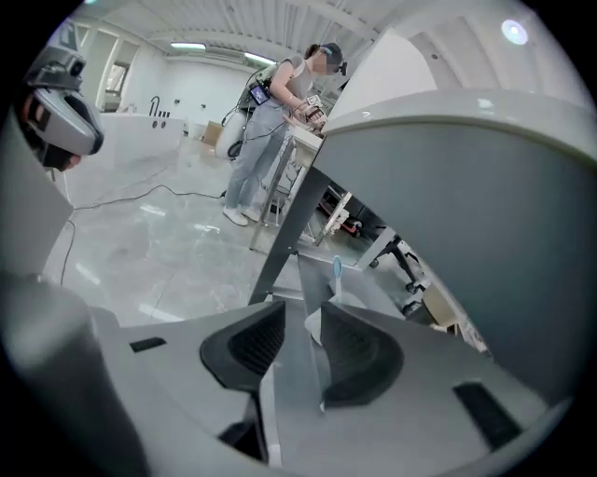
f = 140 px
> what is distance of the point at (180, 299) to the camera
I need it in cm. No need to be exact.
48 centimeters, roughly.
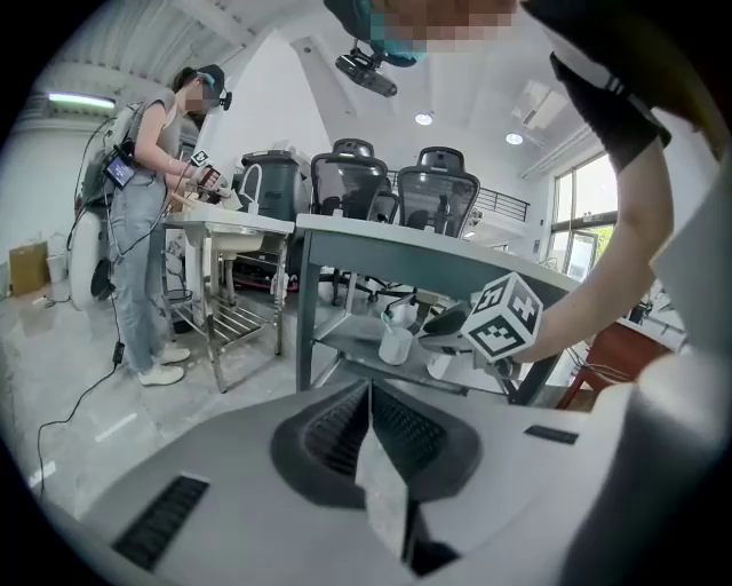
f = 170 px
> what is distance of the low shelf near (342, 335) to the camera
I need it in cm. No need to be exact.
56 centimeters, roughly.
